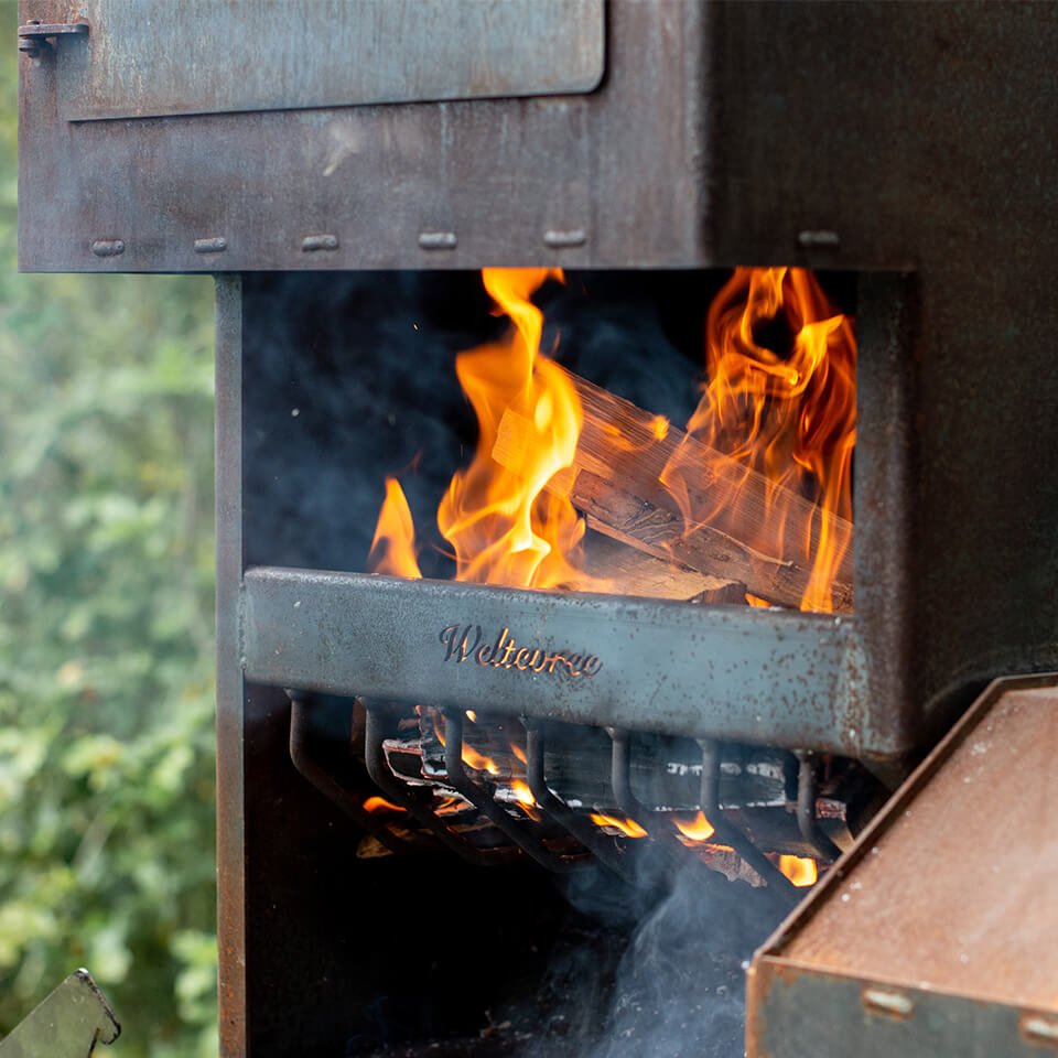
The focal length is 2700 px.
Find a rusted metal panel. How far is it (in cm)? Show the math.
Position in the image: (589, 643)
Edges: (245, 621), (857, 687)
Span in pixels = √((857 − 245)² + (687 − 621)²) = 616 px
True span ≈ 36.9 cm
Distance = focal length × true span ÷ span in pixels = 2700 × 36.9 ÷ 616 = 161.7 cm
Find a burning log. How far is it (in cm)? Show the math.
Position in the image: (697, 488)
Edges: (505, 412), (849, 581)
Span in pixels = √((849 − 505)² + (581 − 412)²) = 383 px
True span ≈ 24.0 cm
Distance = focal length × true span ÷ span in pixels = 2700 × 24.0 ÷ 383 = 169.2 cm
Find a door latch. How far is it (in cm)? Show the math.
Position in the image: (46, 34)
Edges: (19, 41), (87, 24)
Span in pixels = √((87 − 19)² + (41 − 24)²) = 70 px
True span ≈ 4.5 cm
Distance = focal length × true span ÷ span in pixels = 2700 × 4.5 ÷ 70 = 173.6 cm
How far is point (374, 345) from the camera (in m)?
1.827
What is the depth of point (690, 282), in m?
1.767
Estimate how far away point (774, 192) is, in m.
1.471
